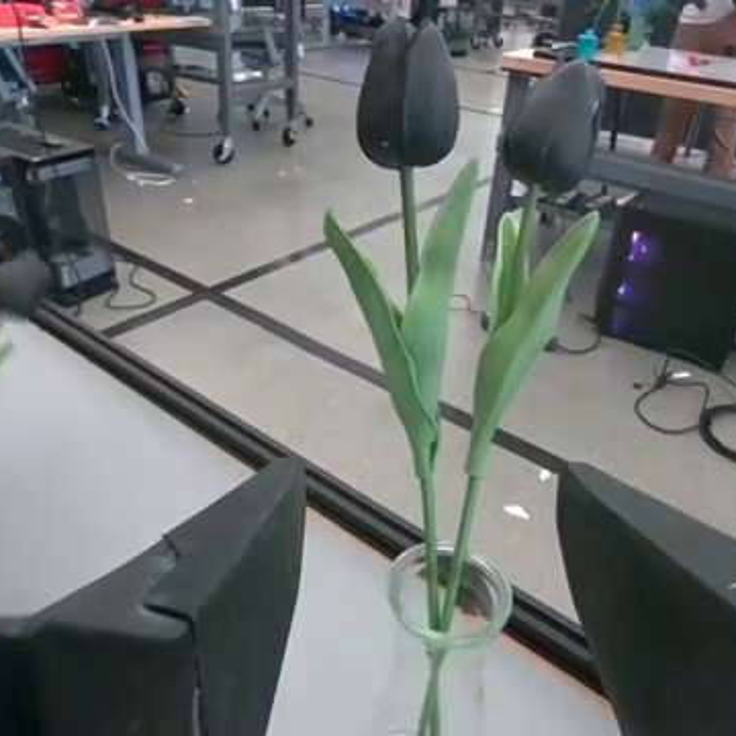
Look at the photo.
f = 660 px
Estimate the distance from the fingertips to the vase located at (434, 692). 0.184 m
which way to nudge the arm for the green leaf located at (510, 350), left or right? right
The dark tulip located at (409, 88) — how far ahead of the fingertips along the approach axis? 0.128 m
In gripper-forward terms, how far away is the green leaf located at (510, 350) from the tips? 0.131 m
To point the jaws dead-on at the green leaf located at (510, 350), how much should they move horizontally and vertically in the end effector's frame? 0.038 m to the right, 0.021 m down
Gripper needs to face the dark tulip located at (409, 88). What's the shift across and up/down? 0.000 m to the left, 0.066 m up
